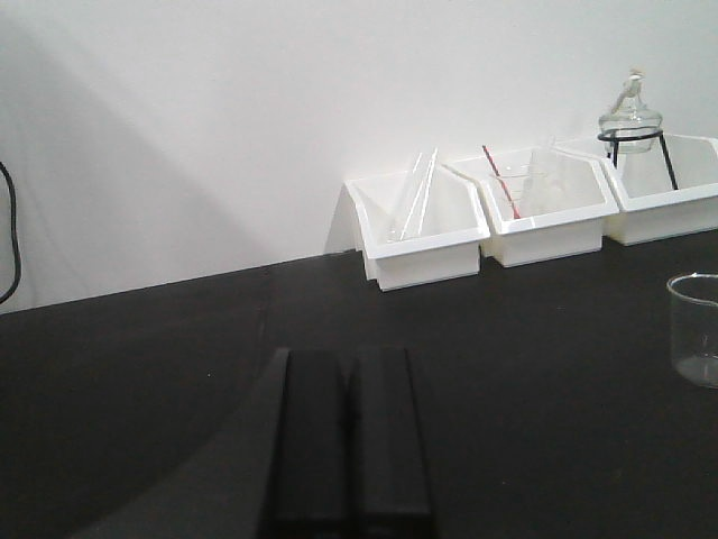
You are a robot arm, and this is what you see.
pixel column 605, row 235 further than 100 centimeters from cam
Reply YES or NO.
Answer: NO
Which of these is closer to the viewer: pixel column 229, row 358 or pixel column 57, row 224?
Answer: pixel column 229, row 358
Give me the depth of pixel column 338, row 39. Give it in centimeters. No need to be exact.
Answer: 82 centimeters
